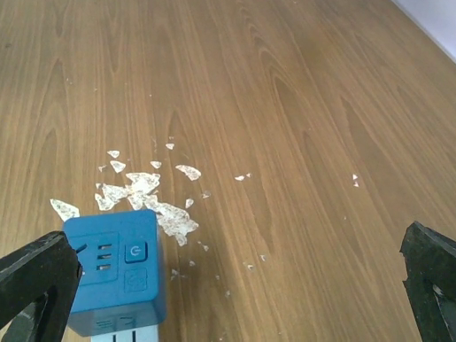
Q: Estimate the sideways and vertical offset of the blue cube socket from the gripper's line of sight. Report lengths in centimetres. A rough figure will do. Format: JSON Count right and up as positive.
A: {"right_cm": -7, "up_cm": -10}
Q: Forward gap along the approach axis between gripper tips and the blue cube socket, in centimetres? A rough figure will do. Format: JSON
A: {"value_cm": 6}
